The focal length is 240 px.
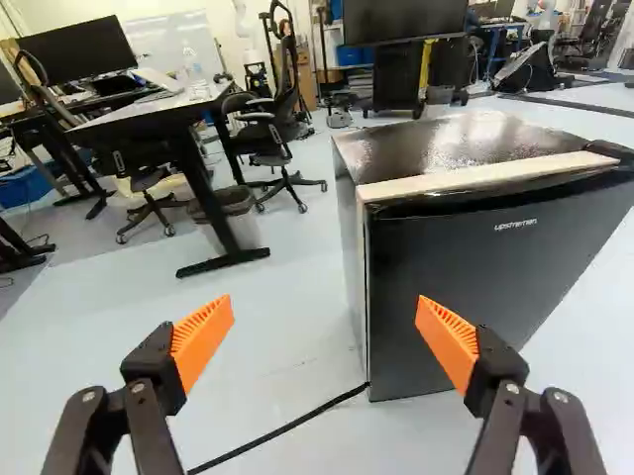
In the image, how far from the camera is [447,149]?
0.451 m

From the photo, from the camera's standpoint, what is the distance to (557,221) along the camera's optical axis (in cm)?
37.8

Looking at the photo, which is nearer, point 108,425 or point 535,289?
point 108,425

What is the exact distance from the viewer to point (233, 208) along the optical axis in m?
1.216

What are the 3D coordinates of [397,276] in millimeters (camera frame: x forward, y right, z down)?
(420, 125, 50)

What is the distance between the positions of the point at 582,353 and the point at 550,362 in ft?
0.468

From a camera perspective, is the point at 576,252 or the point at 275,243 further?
the point at 275,243

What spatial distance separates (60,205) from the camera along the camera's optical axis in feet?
8.585

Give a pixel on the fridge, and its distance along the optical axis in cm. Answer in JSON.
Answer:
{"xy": [465, 286], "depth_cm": 45.6}

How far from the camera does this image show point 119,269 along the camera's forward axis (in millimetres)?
1573

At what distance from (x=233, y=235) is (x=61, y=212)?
2646mm

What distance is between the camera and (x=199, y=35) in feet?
10.160

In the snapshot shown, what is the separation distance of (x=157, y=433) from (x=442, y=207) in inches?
14.68

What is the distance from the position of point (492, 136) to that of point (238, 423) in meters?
1.128

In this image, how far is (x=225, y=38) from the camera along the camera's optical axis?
3.452 m

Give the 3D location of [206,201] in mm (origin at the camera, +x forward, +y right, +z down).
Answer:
(1039, -534, -209)

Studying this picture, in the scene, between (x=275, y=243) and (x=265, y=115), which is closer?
(x=265, y=115)

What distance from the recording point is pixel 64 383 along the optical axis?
989 mm
